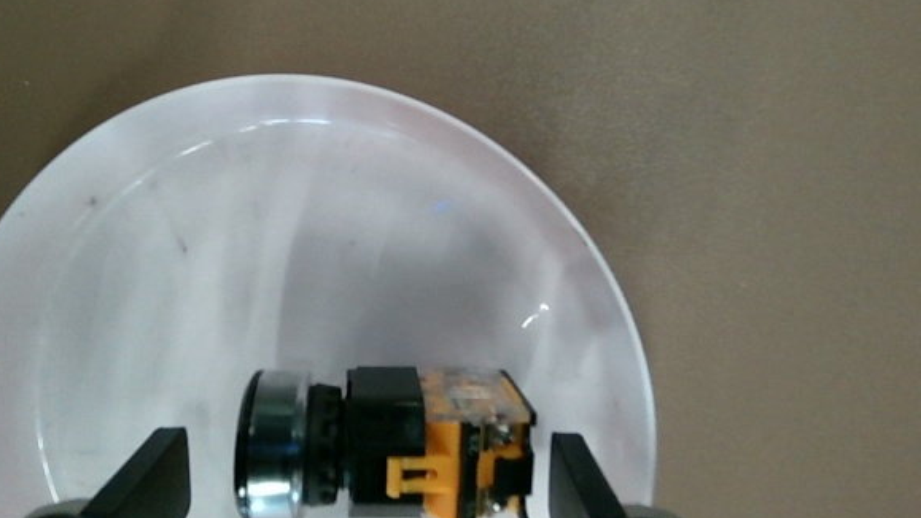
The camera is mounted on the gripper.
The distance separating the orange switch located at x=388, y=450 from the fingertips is 29 mm.
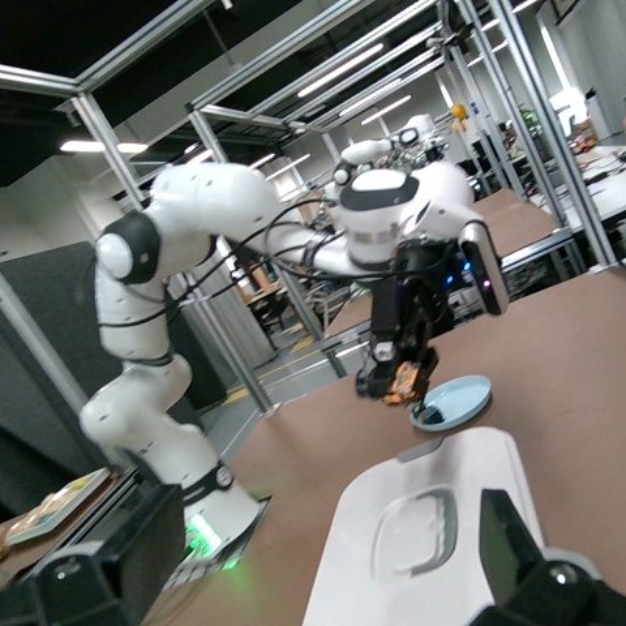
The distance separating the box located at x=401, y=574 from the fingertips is 326 mm.
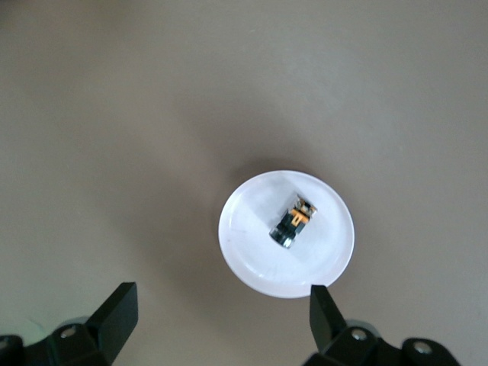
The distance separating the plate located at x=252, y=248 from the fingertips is 274 mm.
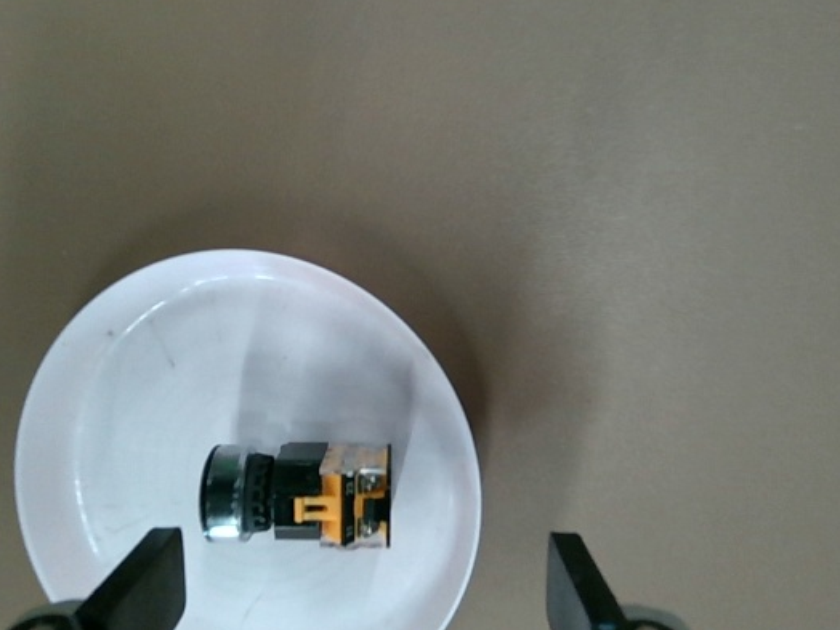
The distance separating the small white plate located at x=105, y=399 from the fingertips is 151 mm.
